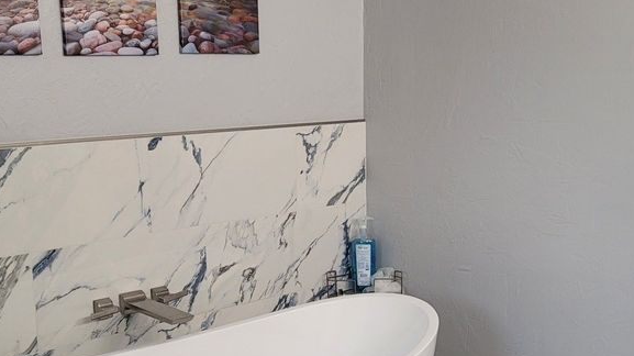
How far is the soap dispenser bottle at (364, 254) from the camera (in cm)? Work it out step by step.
Endpoints: (363, 216), (362, 292)
True size: about 28.1 cm
Size in pixels = sqrt((363 - 362)^2 + (292 - 216)^2) = 76 px
Focal length: about 900 px
Distance from the camera = focal length * true size / size in pixels = 900 * 28.1 / 76 = 332.8 cm
